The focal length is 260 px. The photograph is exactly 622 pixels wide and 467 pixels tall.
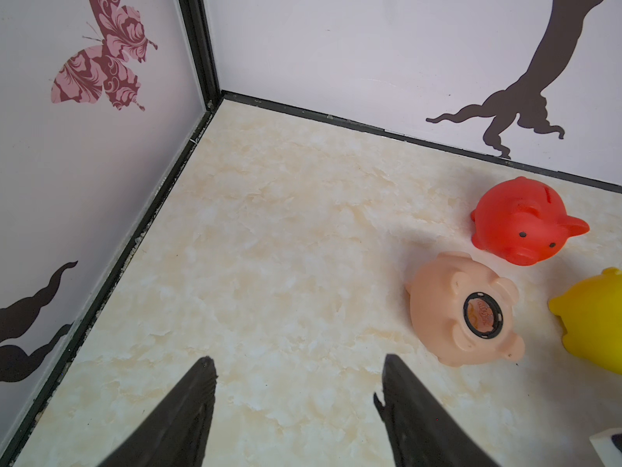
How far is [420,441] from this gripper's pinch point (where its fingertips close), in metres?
0.043

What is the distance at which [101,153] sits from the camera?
33.3 cm

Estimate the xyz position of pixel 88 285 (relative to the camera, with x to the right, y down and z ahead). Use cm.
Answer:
(-32.5, 7.1, 36.3)

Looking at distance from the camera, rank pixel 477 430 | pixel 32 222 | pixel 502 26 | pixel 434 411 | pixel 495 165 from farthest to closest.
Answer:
pixel 495 165, pixel 502 26, pixel 477 430, pixel 32 222, pixel 434 411

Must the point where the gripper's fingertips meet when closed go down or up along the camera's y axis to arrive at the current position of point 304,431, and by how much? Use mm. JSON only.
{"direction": "down", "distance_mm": 162}

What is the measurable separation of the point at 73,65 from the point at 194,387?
0.375 m

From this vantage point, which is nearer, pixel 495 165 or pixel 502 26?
pixel 502 26

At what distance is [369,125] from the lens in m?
0.562

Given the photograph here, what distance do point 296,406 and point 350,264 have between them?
186mm

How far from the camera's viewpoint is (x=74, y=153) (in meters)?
0.299

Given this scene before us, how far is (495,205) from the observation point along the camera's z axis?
0.396 m

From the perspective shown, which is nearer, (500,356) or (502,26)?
(500,356)

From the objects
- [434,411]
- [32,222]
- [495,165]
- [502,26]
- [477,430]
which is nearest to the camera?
[434,411]

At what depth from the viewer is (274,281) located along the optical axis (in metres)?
0.374

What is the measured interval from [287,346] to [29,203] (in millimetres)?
330

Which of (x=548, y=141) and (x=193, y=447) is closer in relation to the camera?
(x=193, y=447)

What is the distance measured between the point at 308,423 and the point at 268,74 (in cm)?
54.9

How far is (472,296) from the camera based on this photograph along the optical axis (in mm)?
294

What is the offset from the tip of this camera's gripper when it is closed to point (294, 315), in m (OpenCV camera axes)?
(-0.017, 0.057, 0.260)

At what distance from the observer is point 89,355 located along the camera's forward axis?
0.304m

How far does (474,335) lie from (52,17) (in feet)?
1.722

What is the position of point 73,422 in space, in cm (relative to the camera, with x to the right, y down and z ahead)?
(-25.9, 19.2, 27.5)

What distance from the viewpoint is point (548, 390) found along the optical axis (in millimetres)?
358

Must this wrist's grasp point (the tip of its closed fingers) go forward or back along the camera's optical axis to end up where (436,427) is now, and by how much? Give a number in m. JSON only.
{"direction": "back", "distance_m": 0.031}

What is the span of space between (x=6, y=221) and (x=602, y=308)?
67.8 cm

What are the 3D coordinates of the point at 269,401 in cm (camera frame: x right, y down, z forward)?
(-4.9, 18.4, 31.1)

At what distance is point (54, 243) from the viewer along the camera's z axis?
0.990 ft
